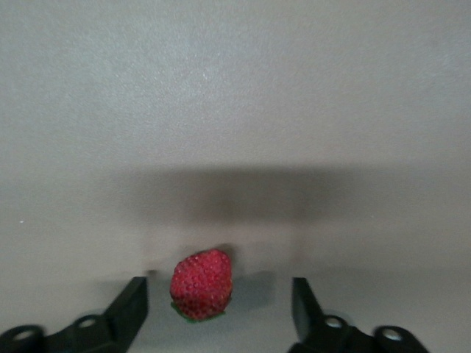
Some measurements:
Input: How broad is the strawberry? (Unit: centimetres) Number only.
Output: 3.0
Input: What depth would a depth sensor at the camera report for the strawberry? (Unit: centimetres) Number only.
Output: 13.7
